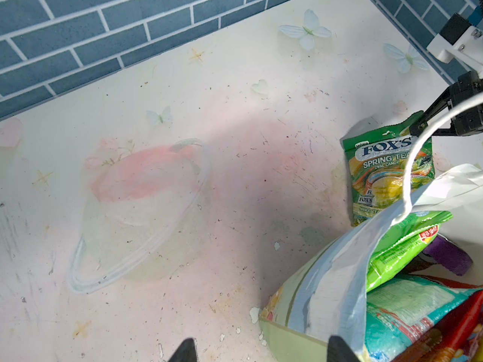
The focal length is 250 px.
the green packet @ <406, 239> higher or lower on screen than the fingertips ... Higher.
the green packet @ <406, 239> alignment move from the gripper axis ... Right by 5.4 in, down by 2.1 in.
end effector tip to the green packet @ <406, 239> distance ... 7.8 in.
